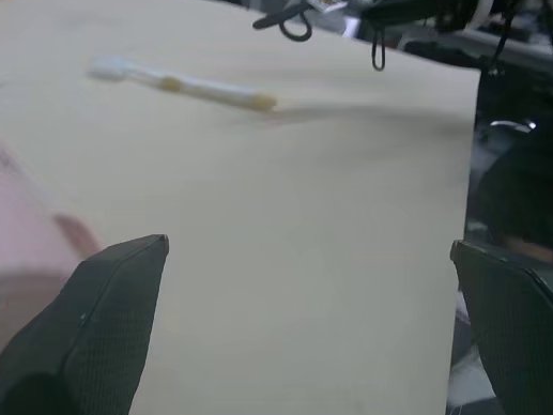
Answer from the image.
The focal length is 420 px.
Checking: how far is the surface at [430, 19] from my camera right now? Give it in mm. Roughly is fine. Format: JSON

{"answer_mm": 397}

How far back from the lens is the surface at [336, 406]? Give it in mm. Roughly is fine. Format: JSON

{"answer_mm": 173}

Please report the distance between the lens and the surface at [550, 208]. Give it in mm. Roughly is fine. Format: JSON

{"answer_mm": 925}

